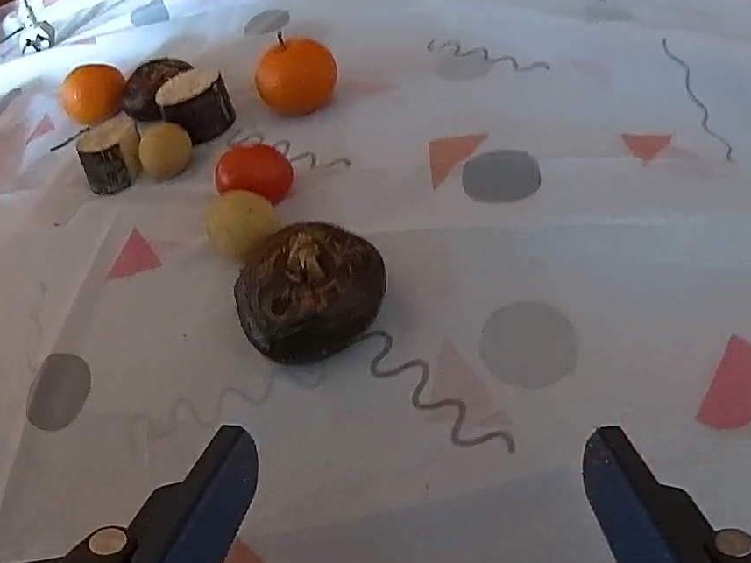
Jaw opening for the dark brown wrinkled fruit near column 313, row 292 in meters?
0.048 meters.
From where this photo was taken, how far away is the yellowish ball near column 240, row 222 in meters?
0.181 meters.
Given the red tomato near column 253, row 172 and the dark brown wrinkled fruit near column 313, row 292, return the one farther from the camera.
The red tomato.
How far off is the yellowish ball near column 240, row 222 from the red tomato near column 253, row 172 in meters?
0.027 meters.
